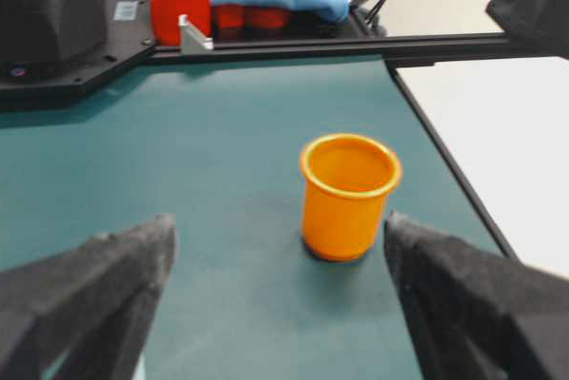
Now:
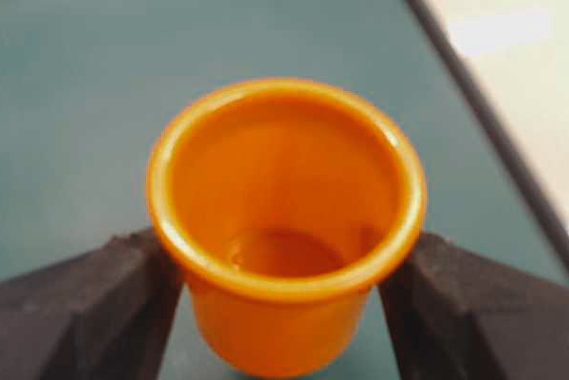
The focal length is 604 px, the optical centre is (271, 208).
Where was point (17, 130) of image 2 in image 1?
[202, 144]
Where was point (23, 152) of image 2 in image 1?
[206, 154]
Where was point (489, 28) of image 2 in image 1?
[456, 131]
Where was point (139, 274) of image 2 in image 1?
on the gripper
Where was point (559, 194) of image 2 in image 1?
[485, 205]
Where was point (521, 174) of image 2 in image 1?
[466, 195]
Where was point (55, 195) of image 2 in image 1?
[223, 174]
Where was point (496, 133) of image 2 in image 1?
[455, 176]
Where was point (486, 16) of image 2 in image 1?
[455, 125]
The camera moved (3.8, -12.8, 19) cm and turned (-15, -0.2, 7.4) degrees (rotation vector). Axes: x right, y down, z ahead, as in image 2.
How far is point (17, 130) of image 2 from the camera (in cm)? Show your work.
Same point in image 1: (202, 144)
Lens distortion: small
Corrected for the turn = (202, 144) rotated by (15, 0.2, -7.4) degrees = (181, -14)
Shift in x = 181 - 17 = 164 px
Pixels from centre = 181 - 271 = -90 px
Depth = (focal length · move right - pixels from centre · move ahead) / shift = (604 · 3.8 - (-90) · 19) / 164 = (2295.2 - (-1710)) / 164 = 4005.2 / 164 = 24.4 cm
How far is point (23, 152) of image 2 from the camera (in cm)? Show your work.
Same point in image 1: (206, 154)
Lens distortion: small
Corrected for the turn = (206, 154) rotated by (15, 0.2, -7.4) degrees = (187, -3)
Shift in x = 187 - 23 = 164 px
Pixels from centre = 187 - 271 = -84 px
Depth = (focal length · move right - pixels from centre · move ahead) / shift = (604 · 3.8 - (-84) · 19) / 164 = (2295.2 - (-1596)) / 164 = 3891.2 / 164 = 23.7 cm
